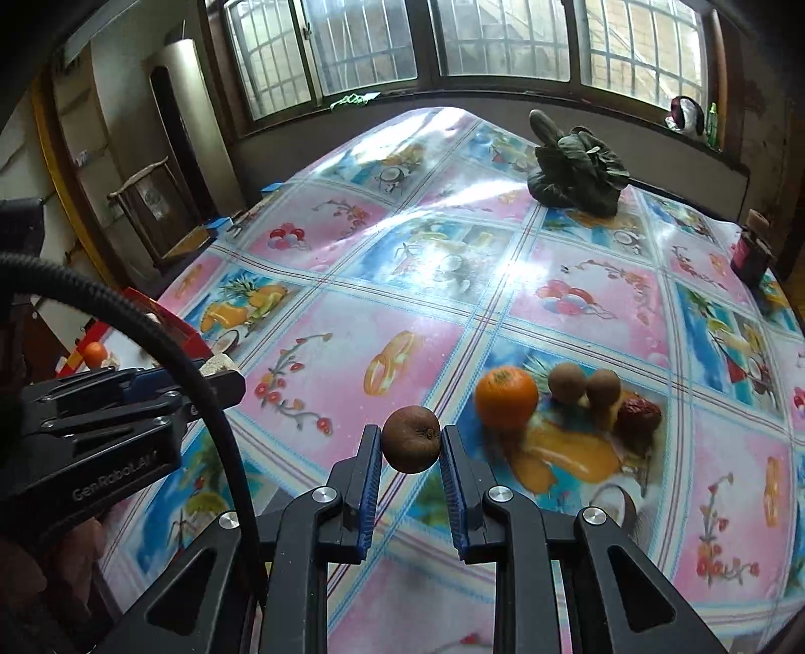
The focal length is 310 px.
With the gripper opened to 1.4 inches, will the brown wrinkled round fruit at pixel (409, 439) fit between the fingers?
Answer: Yes.
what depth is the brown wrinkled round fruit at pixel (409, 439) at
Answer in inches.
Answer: Approx. 4.2 inches.
